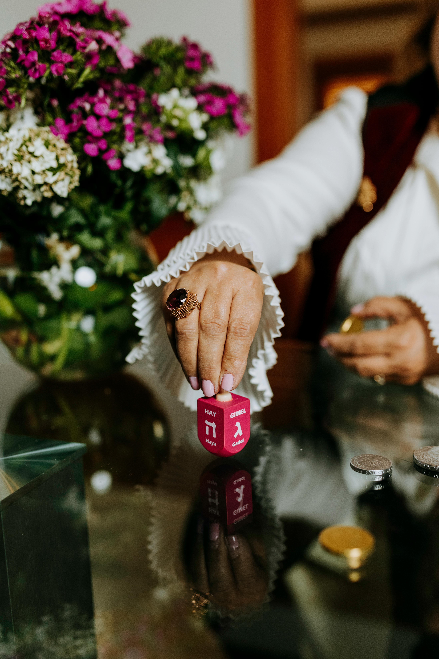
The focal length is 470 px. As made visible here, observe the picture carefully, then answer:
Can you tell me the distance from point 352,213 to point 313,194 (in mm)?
110

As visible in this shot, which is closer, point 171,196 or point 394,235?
point 171,196

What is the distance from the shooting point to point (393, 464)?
41cm

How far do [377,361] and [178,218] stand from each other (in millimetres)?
866

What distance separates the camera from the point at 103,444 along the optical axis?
0.47 m

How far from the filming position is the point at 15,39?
0.43 meters

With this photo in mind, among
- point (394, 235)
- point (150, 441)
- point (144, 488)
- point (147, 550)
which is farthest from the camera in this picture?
point (394, 235)

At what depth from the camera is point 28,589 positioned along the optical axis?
0.30m

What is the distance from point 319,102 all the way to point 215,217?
383 centimetres

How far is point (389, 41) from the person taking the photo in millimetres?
3627

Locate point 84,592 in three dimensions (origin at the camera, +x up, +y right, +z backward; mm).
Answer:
(-162, -83, -291)

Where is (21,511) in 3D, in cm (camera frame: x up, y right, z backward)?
(-13, -14, -33)

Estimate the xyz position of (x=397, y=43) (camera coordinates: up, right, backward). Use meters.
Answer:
(2.10, 1.31, -3.47)

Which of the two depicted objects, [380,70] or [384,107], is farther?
[380,70]

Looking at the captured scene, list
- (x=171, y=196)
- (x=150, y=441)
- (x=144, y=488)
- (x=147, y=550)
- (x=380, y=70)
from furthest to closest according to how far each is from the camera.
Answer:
(x=380, y=70)
(x=171, y=196)
(x=150, y=441)
(x=144, y=488)
(x=147, y=550)

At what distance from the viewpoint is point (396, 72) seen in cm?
103

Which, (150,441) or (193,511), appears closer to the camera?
(193,511)

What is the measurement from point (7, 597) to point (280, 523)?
0.18m

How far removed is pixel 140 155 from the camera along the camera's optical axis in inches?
19.4

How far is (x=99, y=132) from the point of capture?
0.45 meters

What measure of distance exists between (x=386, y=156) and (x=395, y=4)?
3.41 metres

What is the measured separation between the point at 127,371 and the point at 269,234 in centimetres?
28

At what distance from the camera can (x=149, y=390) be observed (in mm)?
615
